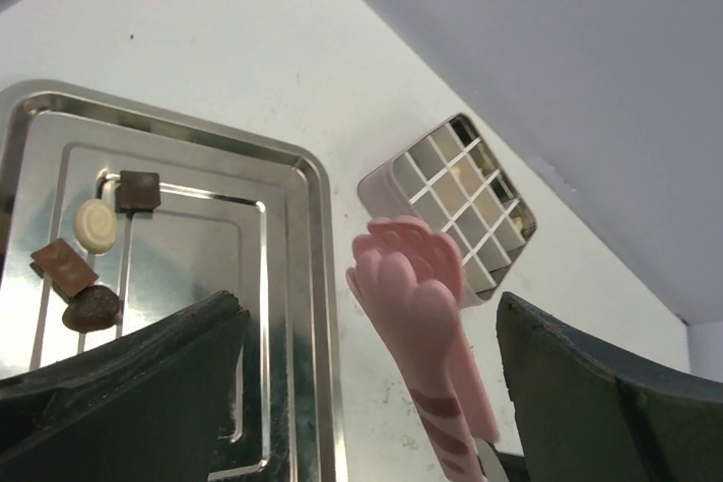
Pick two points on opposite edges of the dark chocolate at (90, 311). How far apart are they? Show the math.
Physical span ≈ 2.8 cm
Edges: (87, 288), (94, 329)
Apparent span = √((94 − 87)² + (329 − 288)²) = 42 px
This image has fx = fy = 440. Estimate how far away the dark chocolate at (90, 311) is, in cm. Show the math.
Distance from the camera = focal length × physical span / apparent span = 440 × 2.8 / 42 = 29.3 cm
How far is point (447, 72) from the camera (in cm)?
64.7
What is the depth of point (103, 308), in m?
0.288
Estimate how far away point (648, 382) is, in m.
0.073
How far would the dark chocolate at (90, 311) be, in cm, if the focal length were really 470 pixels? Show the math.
Distance from the camera = focal length × physical span / apparent span = 470 × 2.8 / 42 = 31.3 cm
